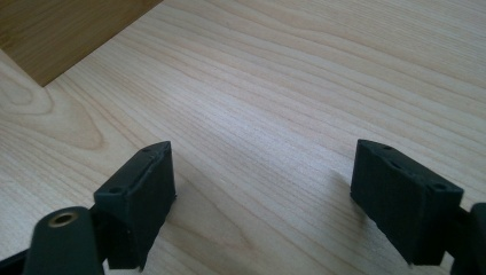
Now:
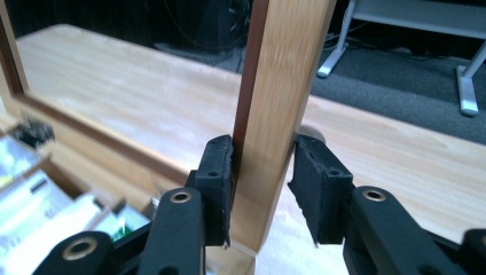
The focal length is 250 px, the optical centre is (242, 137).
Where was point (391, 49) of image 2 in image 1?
out of view
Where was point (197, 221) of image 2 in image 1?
on the gripper
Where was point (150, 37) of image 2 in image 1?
out of view
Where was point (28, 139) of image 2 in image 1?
out of view
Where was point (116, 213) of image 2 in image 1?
out of view
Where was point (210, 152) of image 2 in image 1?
on the gripper
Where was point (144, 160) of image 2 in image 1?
out of view
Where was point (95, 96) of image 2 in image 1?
out of view
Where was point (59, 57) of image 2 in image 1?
out of view
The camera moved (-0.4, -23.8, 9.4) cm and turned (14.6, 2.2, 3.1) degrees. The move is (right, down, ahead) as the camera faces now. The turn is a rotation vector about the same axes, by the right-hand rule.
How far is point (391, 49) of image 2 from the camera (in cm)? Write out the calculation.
Same point in image 1: out of view, so can't triangulate
Estimated depth ≈ 178.7 cm
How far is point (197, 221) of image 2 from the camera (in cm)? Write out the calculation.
Same point in image 1: it moves with the camera, so can't triangulate
Estimated depth ≈ 6.0 cm
